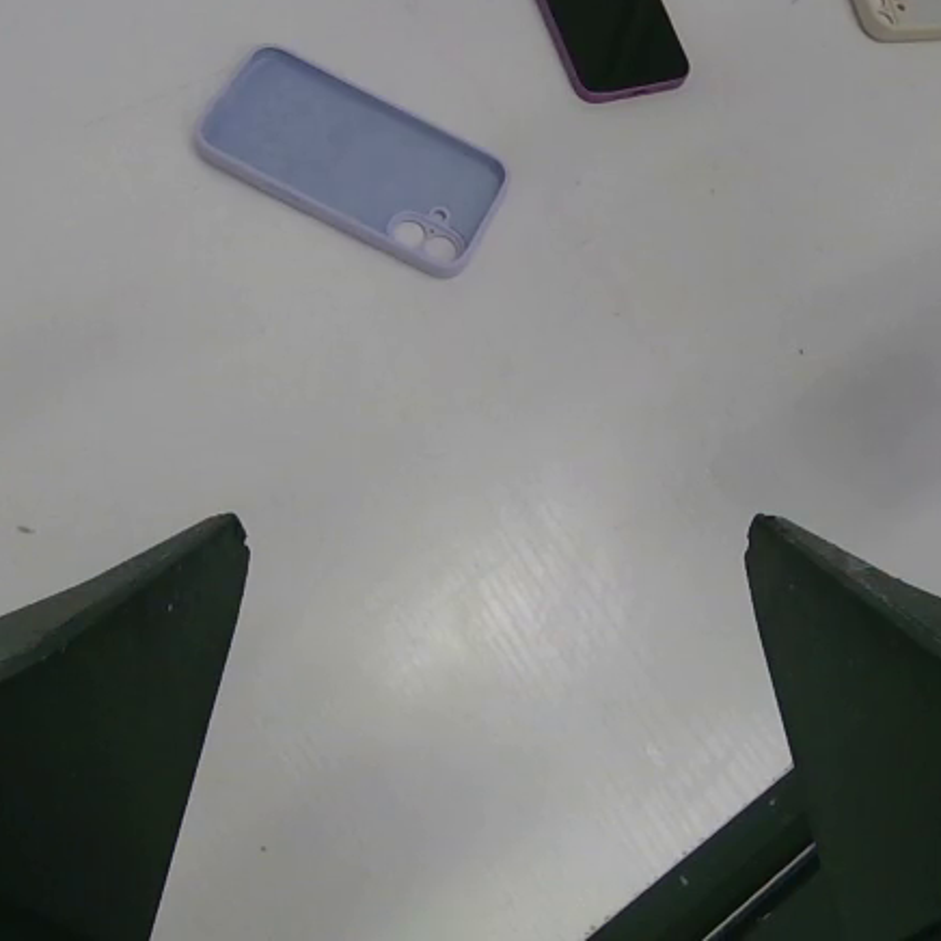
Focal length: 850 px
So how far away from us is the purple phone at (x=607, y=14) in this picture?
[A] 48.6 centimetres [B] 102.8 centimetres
A

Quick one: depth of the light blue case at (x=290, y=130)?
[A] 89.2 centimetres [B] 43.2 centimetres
B

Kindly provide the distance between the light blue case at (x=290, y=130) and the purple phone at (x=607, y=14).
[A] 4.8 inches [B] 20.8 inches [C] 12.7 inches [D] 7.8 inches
D

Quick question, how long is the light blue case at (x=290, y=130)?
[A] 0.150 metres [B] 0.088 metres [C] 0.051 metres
A

